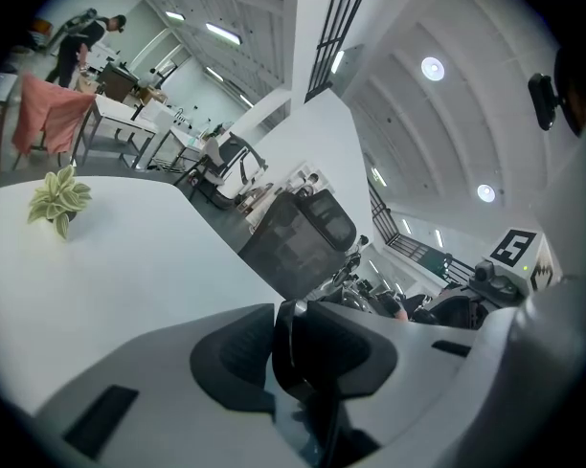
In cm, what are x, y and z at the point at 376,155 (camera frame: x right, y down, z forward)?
(419.5, -387.6, 613.3)

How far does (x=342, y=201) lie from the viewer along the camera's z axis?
3.531 m

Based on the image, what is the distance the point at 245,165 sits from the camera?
2.024 metres

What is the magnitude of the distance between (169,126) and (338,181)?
4951mm

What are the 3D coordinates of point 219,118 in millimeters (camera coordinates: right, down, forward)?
(-2905, -4646, 4453)

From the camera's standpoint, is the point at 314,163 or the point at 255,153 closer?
the point at 255,153

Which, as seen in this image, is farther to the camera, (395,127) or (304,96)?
(395,127)

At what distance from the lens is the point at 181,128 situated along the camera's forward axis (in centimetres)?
319.1

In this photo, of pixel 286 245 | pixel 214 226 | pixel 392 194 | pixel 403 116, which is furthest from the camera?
pixel 392 194

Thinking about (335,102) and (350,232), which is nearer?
(350,232)

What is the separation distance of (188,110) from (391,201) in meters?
11.255

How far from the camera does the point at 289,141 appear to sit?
10.088 ft

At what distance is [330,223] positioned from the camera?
0.728 metres

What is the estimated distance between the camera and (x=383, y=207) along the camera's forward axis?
17.388 feet

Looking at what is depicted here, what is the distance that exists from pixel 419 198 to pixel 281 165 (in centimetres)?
682.0

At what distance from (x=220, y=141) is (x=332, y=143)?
8.365 feet

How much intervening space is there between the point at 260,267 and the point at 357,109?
759.5cm

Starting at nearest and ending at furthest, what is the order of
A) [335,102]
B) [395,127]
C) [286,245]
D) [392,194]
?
[286,245] → [335,102] → [395,127] → [392,194]

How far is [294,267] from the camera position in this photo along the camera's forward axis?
0.738 metres

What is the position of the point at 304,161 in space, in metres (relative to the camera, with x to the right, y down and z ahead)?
(0.291, -1.721, 3.201)

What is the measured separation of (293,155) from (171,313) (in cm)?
358.2

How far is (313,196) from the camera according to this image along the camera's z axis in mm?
652

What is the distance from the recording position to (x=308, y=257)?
2.460 ft
